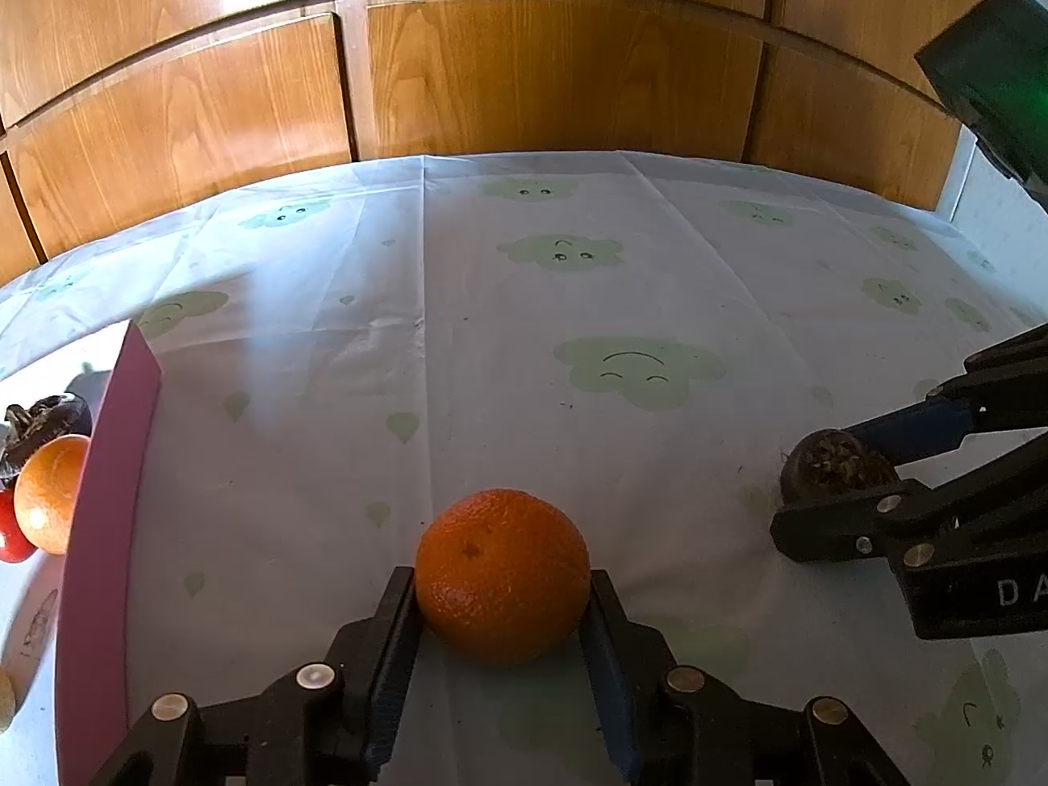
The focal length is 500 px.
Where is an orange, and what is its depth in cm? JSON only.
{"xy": [503, 587], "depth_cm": 9.3}
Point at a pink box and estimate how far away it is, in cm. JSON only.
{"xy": [99, 537], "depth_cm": 10.4}
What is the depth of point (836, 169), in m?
0.401
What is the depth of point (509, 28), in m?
0.294
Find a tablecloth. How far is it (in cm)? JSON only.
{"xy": [503, 279], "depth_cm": 22.4}
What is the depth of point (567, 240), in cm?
25.4
